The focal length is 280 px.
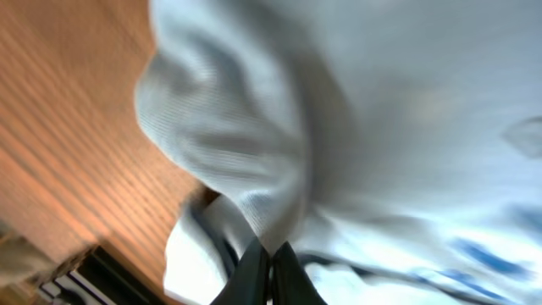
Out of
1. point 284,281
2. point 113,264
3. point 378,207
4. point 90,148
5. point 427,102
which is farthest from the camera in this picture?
point 113,264

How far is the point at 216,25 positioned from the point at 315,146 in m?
0.056

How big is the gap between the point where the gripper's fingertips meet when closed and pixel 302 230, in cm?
3.5

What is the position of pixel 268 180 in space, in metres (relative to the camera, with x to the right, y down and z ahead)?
(-0.001, 0.011, 0.113)

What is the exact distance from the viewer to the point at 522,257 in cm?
10.8

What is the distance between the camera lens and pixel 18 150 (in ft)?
0.486

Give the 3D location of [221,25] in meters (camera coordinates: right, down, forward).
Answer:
(-0.017, -0.042, 0.091)

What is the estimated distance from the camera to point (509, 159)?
9.3cm

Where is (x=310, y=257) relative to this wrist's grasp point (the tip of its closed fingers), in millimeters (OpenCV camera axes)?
(20, 17, 39)

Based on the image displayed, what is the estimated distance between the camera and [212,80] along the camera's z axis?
100 mm

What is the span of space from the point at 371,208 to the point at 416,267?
39mm

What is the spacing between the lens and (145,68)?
0.107 meters

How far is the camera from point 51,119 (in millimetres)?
132

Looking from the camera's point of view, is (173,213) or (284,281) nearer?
(284,281)

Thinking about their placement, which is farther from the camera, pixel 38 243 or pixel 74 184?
pixel 38 243

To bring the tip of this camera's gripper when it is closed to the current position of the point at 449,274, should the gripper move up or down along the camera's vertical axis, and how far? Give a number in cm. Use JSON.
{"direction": "down", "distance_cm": 2.0}

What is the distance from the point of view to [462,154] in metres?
0.096

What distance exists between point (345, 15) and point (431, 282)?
0.402 feet

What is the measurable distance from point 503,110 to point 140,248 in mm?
188

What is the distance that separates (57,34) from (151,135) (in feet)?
0.173

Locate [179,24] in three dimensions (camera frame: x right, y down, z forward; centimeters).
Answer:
(-3.2, -4.4, 9.4)

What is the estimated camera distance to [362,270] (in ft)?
0.434

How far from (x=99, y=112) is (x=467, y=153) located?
0.491ft

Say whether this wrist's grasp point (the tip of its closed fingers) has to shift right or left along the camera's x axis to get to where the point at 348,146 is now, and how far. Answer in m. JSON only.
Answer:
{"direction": "right", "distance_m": 0.030}

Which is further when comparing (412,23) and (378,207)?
(378,207)

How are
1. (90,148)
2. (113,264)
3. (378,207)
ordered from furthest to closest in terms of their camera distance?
(113,264)
(90,148)
(378,207)

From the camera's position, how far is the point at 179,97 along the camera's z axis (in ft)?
0.350
